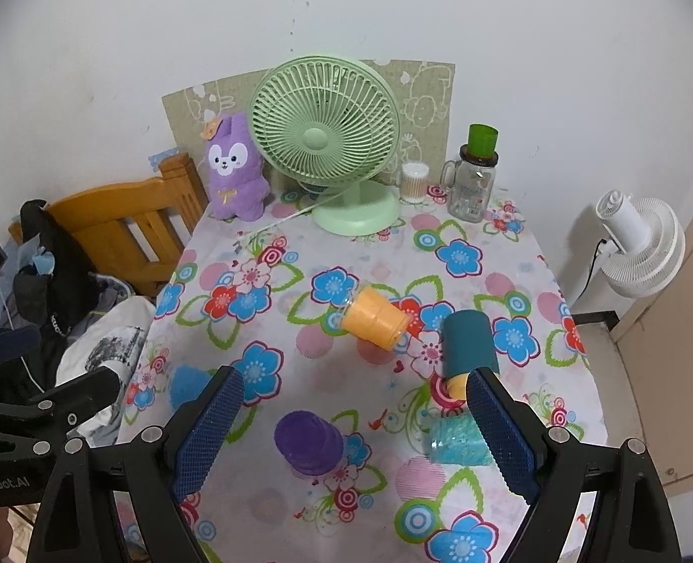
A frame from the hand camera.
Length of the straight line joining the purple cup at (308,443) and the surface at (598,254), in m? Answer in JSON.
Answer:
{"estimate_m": 0.789}
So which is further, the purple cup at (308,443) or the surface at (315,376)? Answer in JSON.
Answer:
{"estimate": "surface at (315,376)"}
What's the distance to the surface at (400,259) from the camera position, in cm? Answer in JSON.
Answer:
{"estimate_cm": 51.4}
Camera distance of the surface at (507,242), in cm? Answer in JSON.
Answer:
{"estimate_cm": 52.5}
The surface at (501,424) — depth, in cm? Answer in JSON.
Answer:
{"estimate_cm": 7.8}
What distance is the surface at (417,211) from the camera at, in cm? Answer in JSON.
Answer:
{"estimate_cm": 59.5}
